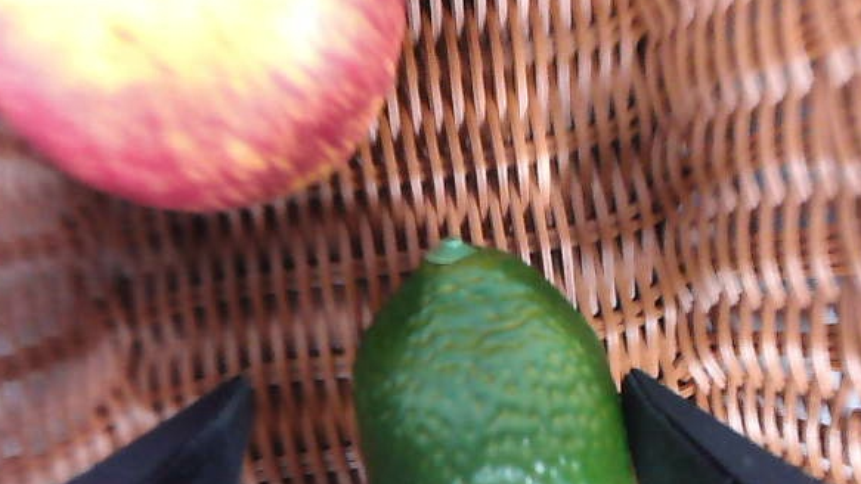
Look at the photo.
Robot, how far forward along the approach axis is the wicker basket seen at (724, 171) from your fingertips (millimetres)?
40 millimetres
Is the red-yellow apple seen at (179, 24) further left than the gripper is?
Yes
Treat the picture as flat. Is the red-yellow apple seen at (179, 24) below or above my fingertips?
Above
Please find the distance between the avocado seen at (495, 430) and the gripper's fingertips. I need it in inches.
0.7 inches
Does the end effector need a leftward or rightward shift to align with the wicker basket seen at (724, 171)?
Right
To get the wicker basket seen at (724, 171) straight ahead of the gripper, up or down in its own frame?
Up
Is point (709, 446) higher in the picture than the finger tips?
No
